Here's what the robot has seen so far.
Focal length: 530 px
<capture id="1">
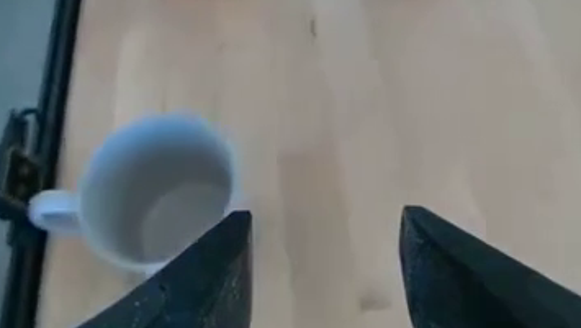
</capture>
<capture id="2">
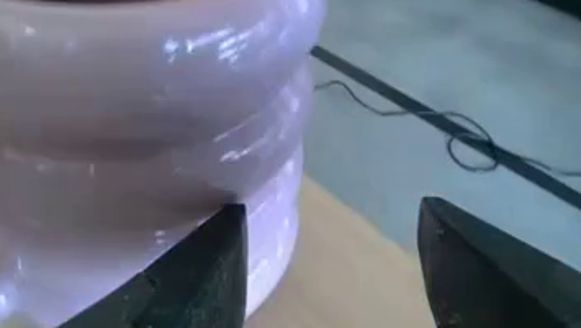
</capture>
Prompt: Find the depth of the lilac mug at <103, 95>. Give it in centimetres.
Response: Roughly 7.9 cm

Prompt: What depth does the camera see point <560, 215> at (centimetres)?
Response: Roughly 141.2 cm

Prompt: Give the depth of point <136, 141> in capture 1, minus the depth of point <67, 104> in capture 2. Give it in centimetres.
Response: 26.9 cm

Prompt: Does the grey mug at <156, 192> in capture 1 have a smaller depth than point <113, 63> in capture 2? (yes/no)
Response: No

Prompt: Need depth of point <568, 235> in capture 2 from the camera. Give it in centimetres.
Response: Roughly 136.5 cm

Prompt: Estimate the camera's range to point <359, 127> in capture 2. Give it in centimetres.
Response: Roughly 158.7 cm

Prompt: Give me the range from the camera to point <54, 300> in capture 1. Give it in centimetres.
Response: Roughly 39.7 cm

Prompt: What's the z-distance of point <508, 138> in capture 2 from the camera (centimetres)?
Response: Roughly 160.7 cm

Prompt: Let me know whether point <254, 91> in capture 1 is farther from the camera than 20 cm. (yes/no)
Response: Yes

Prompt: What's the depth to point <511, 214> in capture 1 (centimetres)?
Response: Roughly 38.3 cm

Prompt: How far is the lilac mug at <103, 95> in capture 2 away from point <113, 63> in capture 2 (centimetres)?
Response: Roughly 0.5 cm

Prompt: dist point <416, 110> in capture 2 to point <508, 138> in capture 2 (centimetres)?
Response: Roughly 28.1 cm

